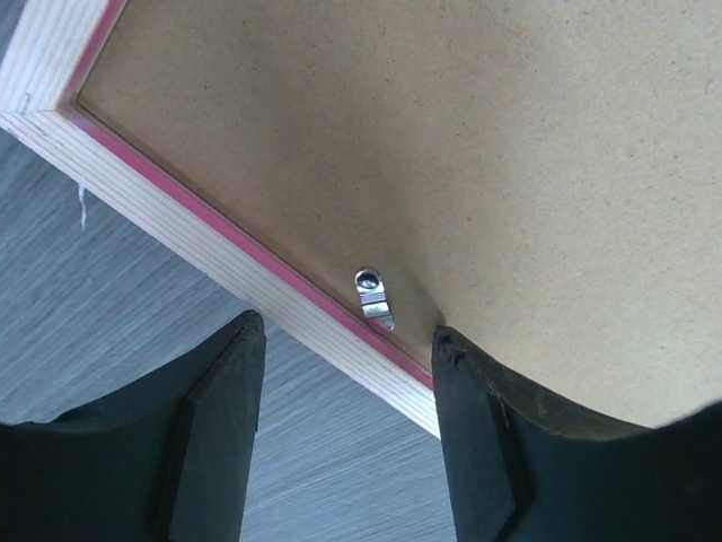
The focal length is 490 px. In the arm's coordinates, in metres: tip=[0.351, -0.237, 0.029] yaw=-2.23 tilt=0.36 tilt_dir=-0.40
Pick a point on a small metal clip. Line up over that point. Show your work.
Small metal clip: pixel (368, 281)
Where the gripper would land: (354, 305)
Error right in the picture ≈ 0.006 m
Error up in the picture ≈ 0.011 m
Picture right, in the arm's axes = (cos(yaw), sin(yaw)) = (cos(-2.23), sin(-2.23)) = (-0.612, -0.790)
Picture up, in the arm's axes = (-sin(yaw), cos(yaw)) = (0.790, -0.612)
Move = error right * picture right + error up * picture up = 0.006 * (-0.612, -0.790) + 0.011 * (0.790, -0.612) = (0.005, -0.011) m
Target = tip + move = (0.351, -0.237) + (0.005, -0.011) = (0.356, -0.248) m
Distance to move = sqrt(0.005^2 + (-0.011)^2) = 0.012 m
Lined up to begin with (within 0.02 m)? 0.012 < 0.02, so yes
